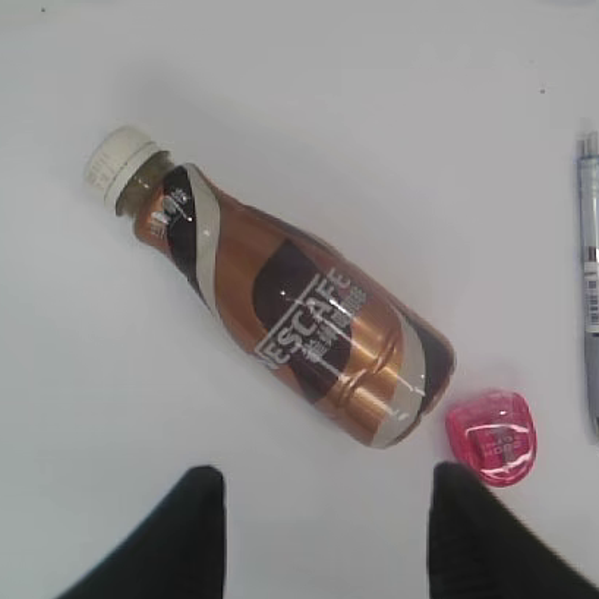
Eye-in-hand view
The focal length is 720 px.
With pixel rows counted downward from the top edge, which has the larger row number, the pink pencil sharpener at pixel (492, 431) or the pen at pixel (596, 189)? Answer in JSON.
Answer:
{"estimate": "the pink pencil sharpener"}
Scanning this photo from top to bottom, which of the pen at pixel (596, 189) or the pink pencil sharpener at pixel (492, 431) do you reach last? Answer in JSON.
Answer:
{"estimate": "the pink pencil sharpener"}
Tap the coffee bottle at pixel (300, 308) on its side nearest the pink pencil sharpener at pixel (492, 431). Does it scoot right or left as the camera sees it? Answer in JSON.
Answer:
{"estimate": "left"}
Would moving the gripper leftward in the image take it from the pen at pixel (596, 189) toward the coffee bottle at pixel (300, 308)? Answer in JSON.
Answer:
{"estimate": "yes"}
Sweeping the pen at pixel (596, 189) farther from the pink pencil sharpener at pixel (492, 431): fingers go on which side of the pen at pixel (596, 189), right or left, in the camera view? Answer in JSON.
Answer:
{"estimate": "left"}
